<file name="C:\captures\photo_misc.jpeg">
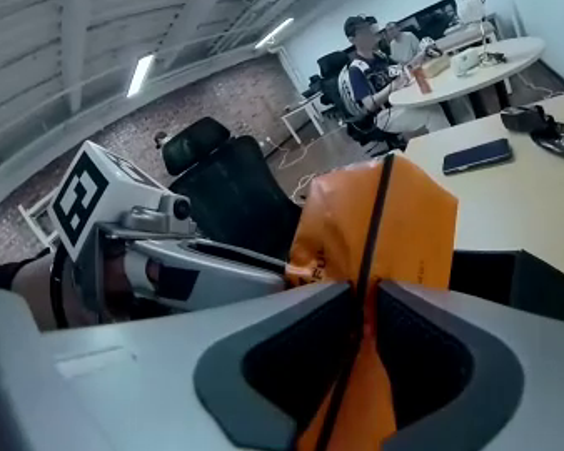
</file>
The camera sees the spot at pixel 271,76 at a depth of 4983 millimetres.
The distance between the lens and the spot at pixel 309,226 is 138 millimetres.
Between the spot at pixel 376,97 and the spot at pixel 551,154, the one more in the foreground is the spot at pixel 551,154.
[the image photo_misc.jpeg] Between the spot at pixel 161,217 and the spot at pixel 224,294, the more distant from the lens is the spot at pixel 161,217.
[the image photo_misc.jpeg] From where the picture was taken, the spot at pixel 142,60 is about 2734 millimetres away.
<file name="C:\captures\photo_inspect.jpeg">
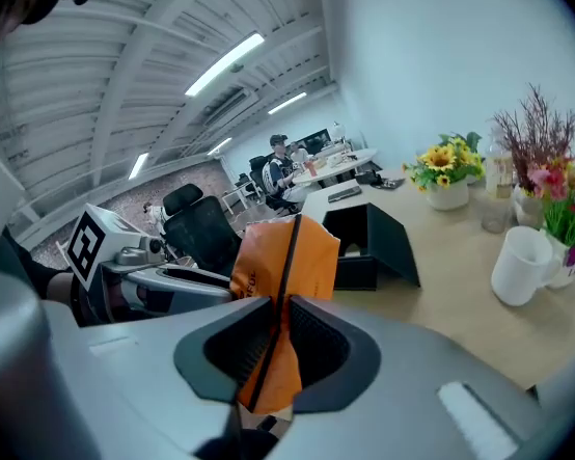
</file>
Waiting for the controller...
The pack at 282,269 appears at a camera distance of 114 millimetres.
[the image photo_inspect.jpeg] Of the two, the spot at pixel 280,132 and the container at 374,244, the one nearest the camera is the container at 374,244.
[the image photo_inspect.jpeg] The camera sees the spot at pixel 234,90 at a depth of 2727 millimetres.
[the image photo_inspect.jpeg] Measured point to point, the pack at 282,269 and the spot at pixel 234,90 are 4321 millimetres apart.
